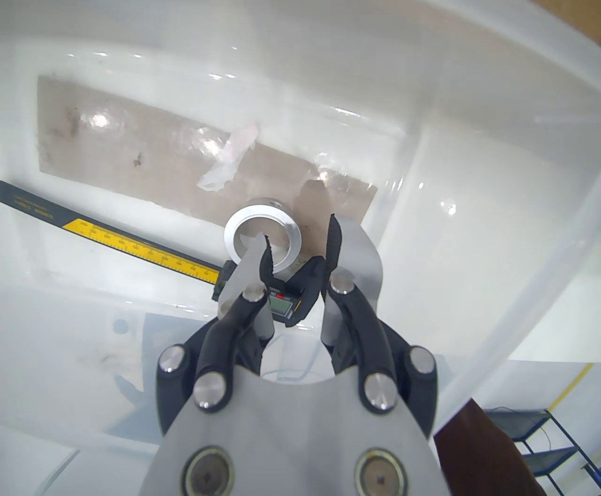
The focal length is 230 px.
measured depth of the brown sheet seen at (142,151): 13.2 centimeters
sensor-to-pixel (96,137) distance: 12.8 centimeters
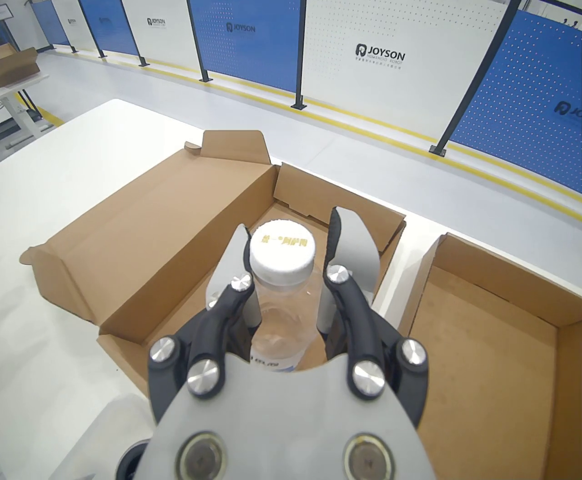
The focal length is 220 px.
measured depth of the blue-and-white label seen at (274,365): 14.4 centimeters
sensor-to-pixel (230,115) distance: 223.0 centimeters
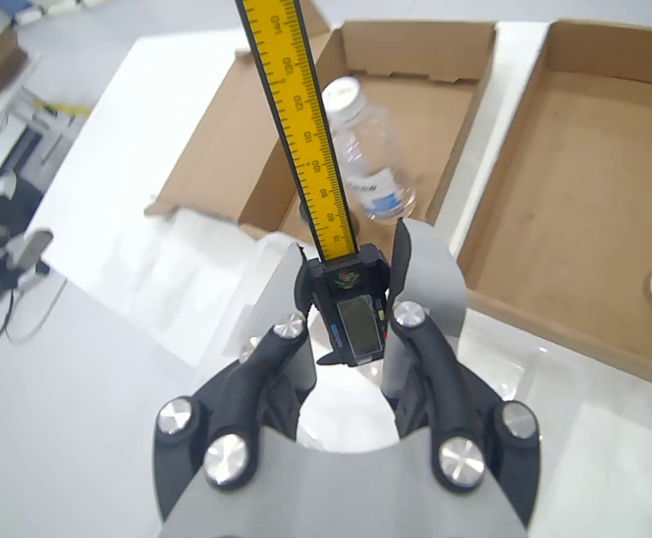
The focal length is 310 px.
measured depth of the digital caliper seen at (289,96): 9.6 centimeters
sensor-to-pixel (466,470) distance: 5.5 centimeters
